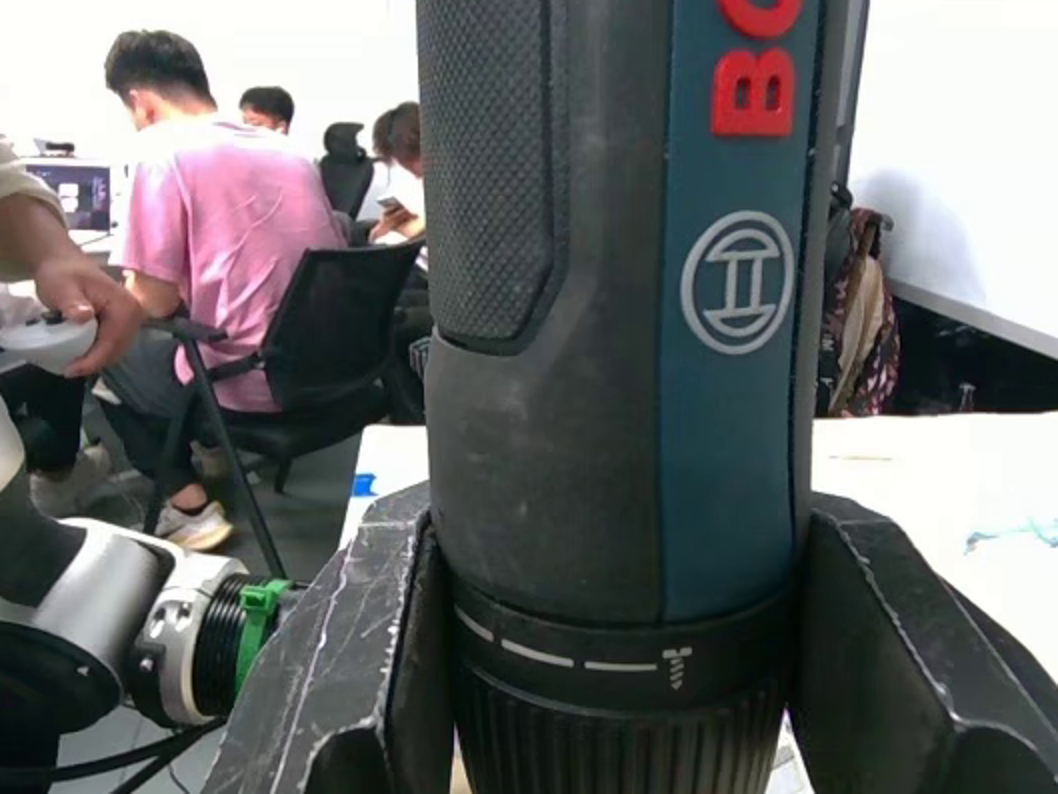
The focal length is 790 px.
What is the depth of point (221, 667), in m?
0.29
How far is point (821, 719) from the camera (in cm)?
7.7
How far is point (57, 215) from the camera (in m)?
0.64
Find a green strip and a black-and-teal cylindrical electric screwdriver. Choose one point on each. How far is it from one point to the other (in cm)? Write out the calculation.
Green strip: at (259, 601), depth ≈ 30.3 cm
Black-and-teal cylindrical electric screwdriver: at (631, 95), depth ≈ 5.7 cm
Offset across the image ≈ 15.3 cm
Depth offset = 30.3 - 5.7 = 24.6 cm
Total distance = sqrt(offset across the image^2 + depth offset^2) = sqrt(15.3^2 + 24.6^2) = 29.0 cm
